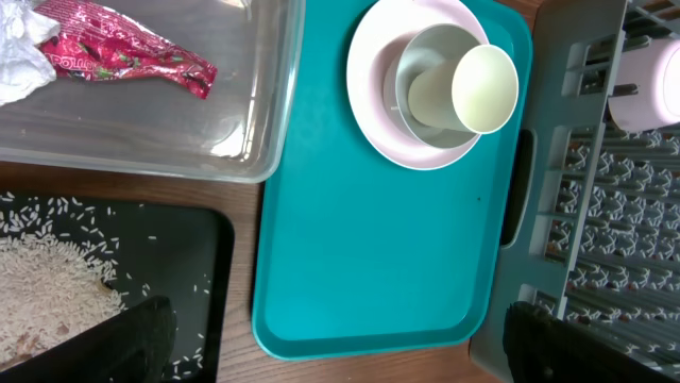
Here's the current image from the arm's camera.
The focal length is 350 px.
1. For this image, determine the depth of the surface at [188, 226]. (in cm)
31.4 centimeters
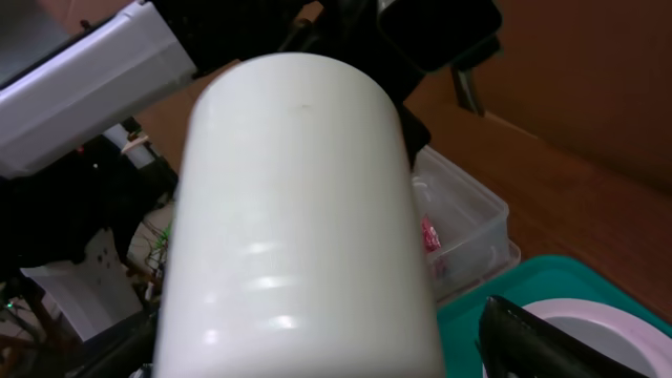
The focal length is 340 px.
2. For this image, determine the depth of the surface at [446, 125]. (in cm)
90.0 centimeters
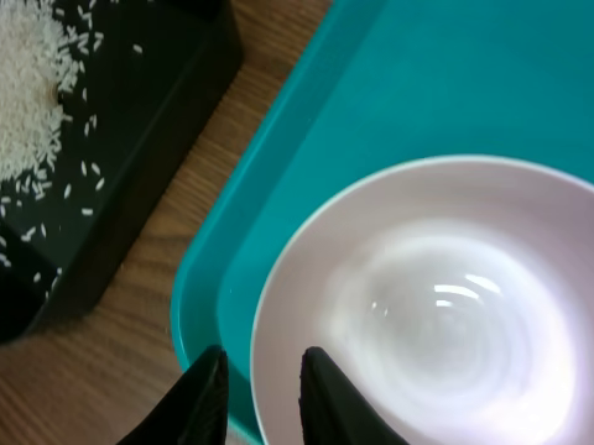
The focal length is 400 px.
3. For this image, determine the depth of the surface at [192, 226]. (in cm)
19.0 centimeters
